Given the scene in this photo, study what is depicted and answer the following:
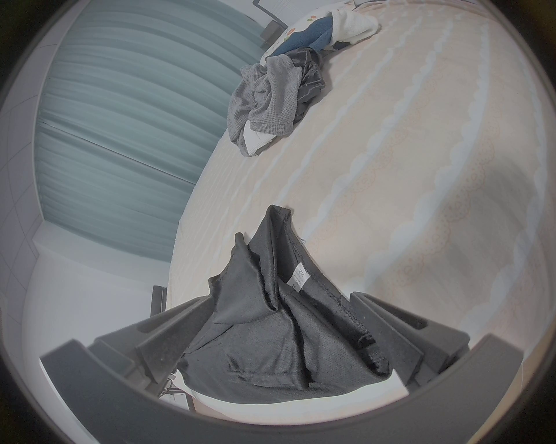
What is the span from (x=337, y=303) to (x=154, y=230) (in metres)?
2.38

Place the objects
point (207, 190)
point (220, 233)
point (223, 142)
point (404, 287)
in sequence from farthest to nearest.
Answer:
1. point (223, 142)
2. point (207, 190)
3. point (220, 233)
4. point (404, 287)

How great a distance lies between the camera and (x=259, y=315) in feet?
0.47

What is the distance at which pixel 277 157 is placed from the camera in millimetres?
255

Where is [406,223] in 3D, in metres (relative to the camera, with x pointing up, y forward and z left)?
(-0.001, 0.089, -0.094)

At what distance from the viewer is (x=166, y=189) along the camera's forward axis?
1.46 meters

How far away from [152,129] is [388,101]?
1759 millimetres

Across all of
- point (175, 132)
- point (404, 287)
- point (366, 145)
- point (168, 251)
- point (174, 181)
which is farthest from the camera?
point (168, 251)

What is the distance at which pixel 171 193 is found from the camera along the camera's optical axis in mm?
1511

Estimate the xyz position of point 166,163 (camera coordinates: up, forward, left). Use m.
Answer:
(0.619, 1.280, 1.165)

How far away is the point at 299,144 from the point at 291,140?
0.102 feet

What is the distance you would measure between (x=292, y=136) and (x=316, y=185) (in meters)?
0.13

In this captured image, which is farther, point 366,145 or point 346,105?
point 346,105

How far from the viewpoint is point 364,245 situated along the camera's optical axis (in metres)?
0.11

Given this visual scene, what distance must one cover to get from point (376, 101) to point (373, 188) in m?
0.12

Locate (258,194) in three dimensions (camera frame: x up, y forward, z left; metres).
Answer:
(0.050, 0.265, 0.035)

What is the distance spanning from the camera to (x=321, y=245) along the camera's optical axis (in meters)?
0.14

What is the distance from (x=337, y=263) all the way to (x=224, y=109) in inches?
62.62

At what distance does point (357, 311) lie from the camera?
7.8cm

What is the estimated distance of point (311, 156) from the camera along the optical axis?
0.622 feet

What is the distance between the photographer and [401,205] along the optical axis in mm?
95

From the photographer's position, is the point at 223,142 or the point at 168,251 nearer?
the point at 223,142

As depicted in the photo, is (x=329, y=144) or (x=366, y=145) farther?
(x=329, y=144)
